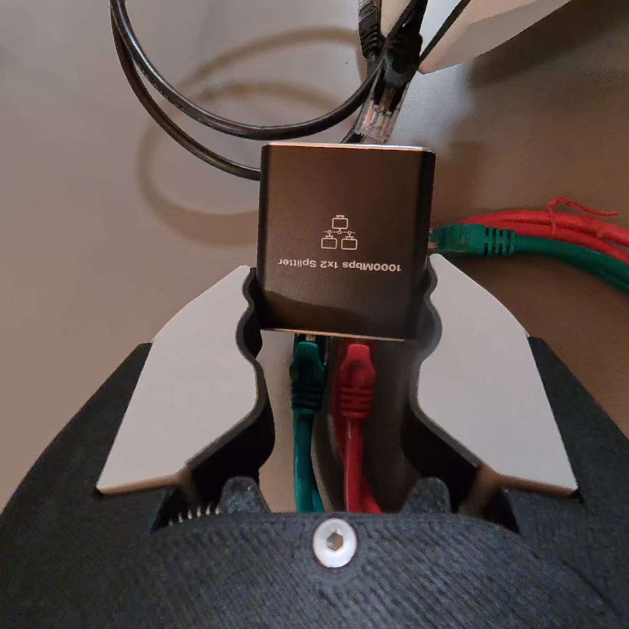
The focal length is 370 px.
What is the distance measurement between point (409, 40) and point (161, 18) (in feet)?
0.564

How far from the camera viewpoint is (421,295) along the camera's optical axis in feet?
0.358

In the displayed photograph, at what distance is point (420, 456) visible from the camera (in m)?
0.074

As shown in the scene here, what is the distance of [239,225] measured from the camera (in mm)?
180

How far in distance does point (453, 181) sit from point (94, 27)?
9.06 inches

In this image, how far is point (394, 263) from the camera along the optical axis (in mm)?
106

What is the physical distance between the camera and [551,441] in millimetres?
65

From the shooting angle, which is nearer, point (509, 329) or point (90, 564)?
point (90, 564)

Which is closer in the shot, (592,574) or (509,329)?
(592,574)

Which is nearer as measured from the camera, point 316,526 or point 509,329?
point 316,526

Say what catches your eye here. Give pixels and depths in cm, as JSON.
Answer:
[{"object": "green plug", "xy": [306, 376], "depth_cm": 12.8}, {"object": "small black switch box", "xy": [344, 234], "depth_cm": 10.7}, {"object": "red plug", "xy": [355, 381], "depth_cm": 12.4}]

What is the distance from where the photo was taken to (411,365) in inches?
6.07

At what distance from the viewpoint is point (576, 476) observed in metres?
0.060

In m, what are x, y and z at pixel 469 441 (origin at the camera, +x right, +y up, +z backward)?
(0.029, -0.023, -0.067)

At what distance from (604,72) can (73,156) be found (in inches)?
10.76

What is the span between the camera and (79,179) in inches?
7.94

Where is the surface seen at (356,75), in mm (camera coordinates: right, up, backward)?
(23, 125, -181)

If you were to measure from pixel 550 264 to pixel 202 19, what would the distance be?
0.750 ft
